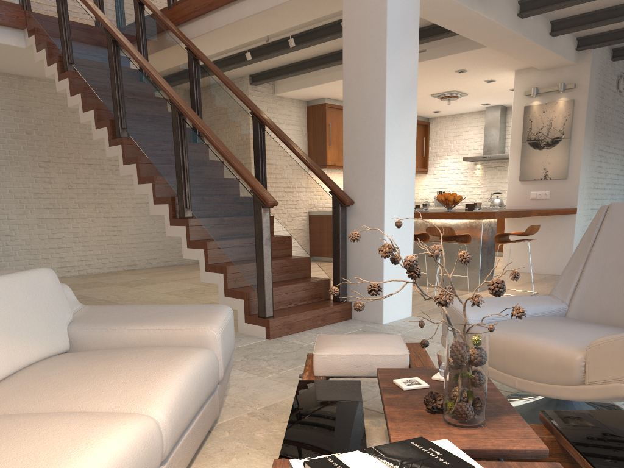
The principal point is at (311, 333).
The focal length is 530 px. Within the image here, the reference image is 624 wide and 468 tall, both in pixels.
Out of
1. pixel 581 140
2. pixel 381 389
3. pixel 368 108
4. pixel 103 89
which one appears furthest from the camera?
pixel 581 140

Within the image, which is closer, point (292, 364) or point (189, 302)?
point (292, 364)

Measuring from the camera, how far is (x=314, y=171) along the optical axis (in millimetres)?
4680

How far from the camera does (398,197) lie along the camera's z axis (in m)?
4.48

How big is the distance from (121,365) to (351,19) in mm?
3641

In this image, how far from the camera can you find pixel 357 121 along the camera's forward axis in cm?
440

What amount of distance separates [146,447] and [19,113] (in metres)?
7.82

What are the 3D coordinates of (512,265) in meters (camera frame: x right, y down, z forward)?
(3.00, -1.01, 7.97)

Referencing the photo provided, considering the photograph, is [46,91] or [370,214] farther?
[46,91]

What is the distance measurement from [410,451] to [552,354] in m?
1.27

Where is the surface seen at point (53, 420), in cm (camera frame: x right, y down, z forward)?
(-72, 25, 149)

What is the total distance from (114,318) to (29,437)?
1.24 m

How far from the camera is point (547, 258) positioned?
24.9 ft

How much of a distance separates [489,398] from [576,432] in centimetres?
27

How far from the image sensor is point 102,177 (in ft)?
27.9

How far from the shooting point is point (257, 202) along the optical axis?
3.96m

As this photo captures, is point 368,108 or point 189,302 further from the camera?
point 189,302

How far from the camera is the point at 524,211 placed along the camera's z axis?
19.6 feet

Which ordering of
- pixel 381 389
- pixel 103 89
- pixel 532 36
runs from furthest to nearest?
1. pixel 532 36
2. pixel 103 89
3. pixel 381 389

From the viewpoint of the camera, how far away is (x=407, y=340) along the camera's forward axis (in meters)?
4.02

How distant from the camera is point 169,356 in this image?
2.09m

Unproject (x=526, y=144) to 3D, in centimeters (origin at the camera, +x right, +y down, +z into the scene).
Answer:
(302, -267, 750)

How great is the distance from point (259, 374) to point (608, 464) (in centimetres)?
220
